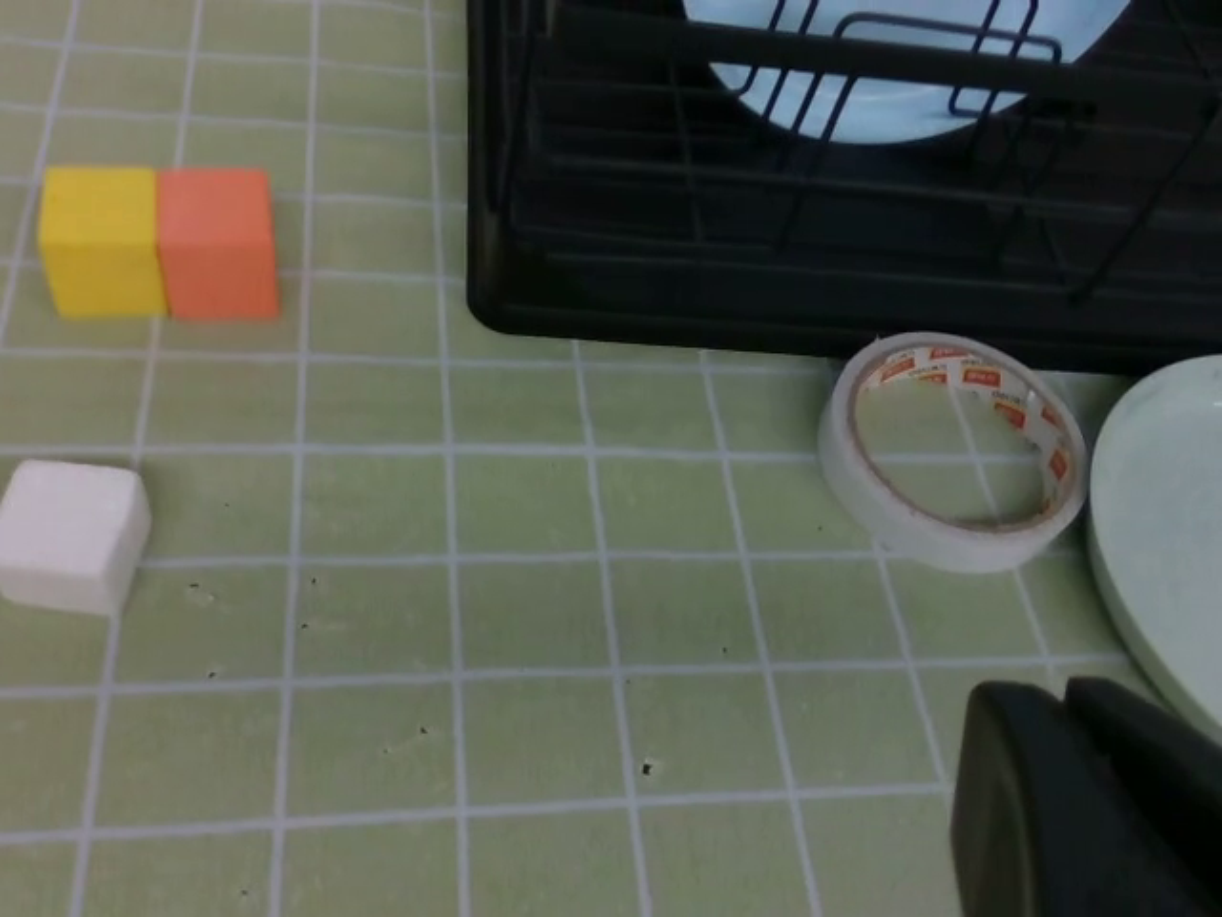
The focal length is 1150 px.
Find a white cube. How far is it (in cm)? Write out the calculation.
Location: (69, 535)
Endpoints: (64, 609), (80, 465)
Apparent size = √((80 - 64)² + (609 - 465)²) = 145 px
Physical size ≈ 4.3 cm
Depth = focal length · physical size / apparent size = 1150 · 4.3 / 145 = 34.1 cm
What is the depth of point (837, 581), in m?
0.398
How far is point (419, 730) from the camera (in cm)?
34.2
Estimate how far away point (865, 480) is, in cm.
40.3
